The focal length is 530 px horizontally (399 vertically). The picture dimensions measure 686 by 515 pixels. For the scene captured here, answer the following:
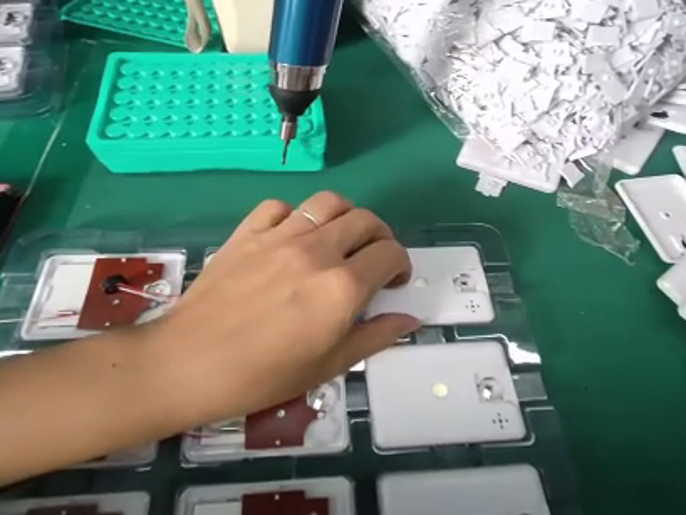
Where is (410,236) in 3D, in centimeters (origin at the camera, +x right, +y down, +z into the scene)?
(3.9, -1.6, 32.1)

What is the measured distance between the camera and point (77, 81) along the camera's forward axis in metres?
0.356

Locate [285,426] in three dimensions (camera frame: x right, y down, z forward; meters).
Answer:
(-0.025, 0.094, 0.276)

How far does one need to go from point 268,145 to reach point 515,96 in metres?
0.168

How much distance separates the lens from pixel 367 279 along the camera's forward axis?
233 millimetres

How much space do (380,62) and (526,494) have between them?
349 mm

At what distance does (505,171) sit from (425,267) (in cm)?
11.1

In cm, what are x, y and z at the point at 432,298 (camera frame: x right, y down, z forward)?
(4.7, 2.7, 29.9)

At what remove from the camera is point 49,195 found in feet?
1.051

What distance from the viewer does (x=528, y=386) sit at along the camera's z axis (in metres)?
0.297

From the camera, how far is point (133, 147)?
29.0 cm

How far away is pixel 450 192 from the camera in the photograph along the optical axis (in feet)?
1.152

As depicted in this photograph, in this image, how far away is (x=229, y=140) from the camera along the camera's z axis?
0.971ft

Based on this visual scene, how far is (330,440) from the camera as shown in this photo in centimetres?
27.7

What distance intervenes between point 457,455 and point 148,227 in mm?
215

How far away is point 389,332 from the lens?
268 mm
